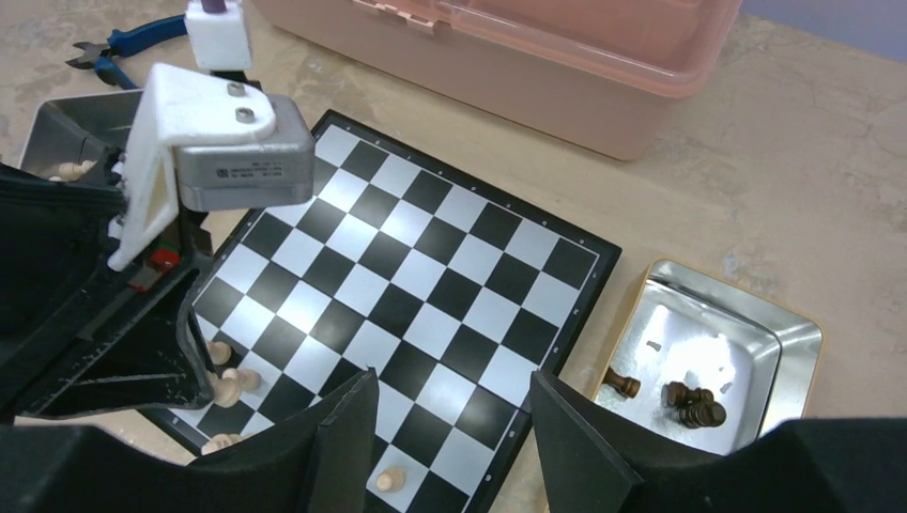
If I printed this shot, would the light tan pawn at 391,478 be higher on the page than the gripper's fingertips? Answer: No.
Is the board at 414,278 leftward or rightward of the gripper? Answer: Left.
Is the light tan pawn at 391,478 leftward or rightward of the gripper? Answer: Left.
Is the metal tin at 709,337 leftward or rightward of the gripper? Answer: Right.
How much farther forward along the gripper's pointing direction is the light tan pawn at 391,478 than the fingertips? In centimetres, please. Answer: Approx. 4.6 cm.
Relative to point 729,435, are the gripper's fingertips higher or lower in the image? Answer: Higher.
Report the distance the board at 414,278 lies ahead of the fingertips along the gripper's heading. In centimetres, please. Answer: Approx. 17.1 cm.
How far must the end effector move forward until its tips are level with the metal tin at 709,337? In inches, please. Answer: Approx. 5.0 in.
